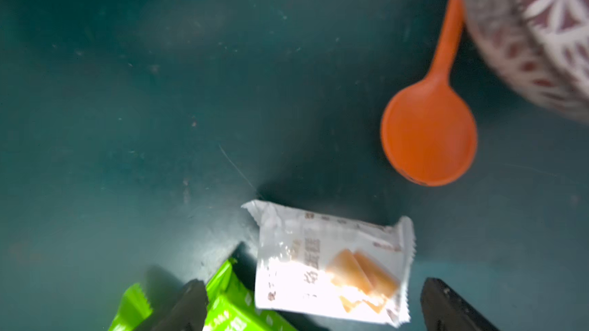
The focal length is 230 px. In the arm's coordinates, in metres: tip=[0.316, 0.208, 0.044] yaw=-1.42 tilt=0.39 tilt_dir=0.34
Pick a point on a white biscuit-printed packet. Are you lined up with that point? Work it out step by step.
White biscuit-printed packet: at (333, 264)
Going straight down, the gripper lands at: (311, 276)
Error right in the picture ~ 0.011 m
Error up in the picture ~ 0.005 m
Picture right, in the arm's axes = (cos(yaw), sin(yaw)) = (cos(-1.42), sin(-1.42)) = (0.150, -0.989)
Picture up, in the arm's axes = (-sin(yaw), cos(yaw)) = (0.989, 0.150)
Move = error right * picture right + error up * picture up = 0.011 * (0.150, -0.989) + 0.005 * (0.989, 0.150) = (0.007, -0.010) m
Target = tip + move = (0.316, 0.208) + (0.007, -0.010) = (0.323, 0.198) m
Distance to move = sqrt(0.007**2 + (-0.010)**2) = 0.012 m
Lined up (within 0.02 m)? 0.012 < 0.02, so yes
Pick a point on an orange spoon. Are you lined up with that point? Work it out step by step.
Orange spoon: at (429, 138)
Going straight down, the gripper lands at: (311, 276)
Error right in the picture ~ 0.055 m
Error up in the picture ~ 0.061 m
Picture right, in the arm's axes = (cos(yaw), sin(yaw)) = (cos(-1.42), sin(-1.42)) = (0.150, -0.989)
Picture up, in the arm's axes = (-sin(yaw), cos(yaw)) = (0.989, 0.150)
Move = error right * picture right + error up * picture up = 0.055 * (0.150, -0.989) + 0.061 * (0.989, 0.150) = (0.069, -0.045) m
Target = tip + move = (0.316, 0.208) + (0.069, -0.045) = (0.385, 0.163) m
Distance to move = sqrt(0.069**2 + (-0.045)**2) = 0.082 m
Lined up (within 0.02 m)? 0.082 >= 0.02, so no
